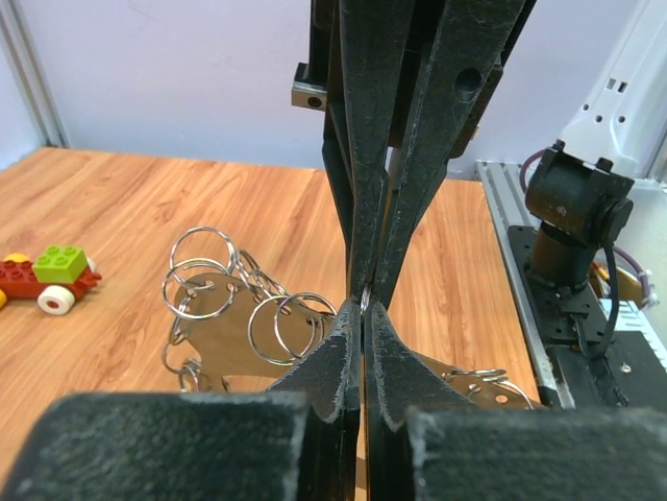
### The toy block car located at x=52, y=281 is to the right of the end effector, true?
No.

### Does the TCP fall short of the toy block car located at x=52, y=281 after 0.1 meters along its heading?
Yes.

